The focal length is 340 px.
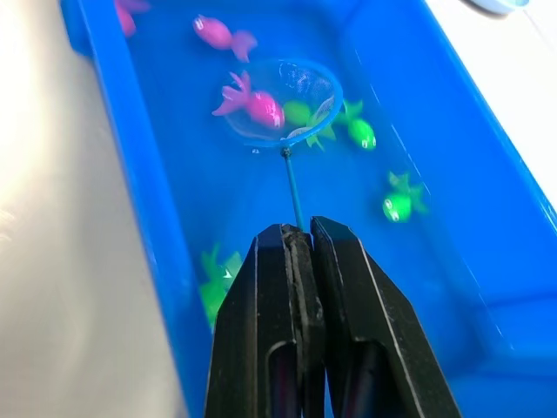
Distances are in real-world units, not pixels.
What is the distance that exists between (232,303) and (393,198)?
6.76 inches

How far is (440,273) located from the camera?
0.213m

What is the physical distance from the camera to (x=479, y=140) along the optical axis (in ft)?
0.653

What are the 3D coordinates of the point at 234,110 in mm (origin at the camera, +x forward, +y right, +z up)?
(188, -24, 52)

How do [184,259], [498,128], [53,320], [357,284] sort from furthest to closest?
[498,128], [53,320], [184,259], [357,284]

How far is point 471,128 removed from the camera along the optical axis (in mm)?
201

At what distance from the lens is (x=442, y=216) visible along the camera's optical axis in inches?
8.72

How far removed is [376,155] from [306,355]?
7.41 inches

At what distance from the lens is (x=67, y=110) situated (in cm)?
17.3

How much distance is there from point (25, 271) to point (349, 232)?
13.9cm

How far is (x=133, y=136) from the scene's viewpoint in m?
0.106

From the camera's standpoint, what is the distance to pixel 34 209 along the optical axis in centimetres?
15.1

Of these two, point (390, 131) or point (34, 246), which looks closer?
point (34, 246)

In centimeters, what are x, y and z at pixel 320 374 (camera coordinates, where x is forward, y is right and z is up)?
(6.3, 0.8, -3.1)

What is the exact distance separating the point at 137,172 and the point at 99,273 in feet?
0.239

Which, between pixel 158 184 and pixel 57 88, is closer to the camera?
pixel 158 184

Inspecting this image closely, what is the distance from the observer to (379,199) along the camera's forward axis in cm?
21.6
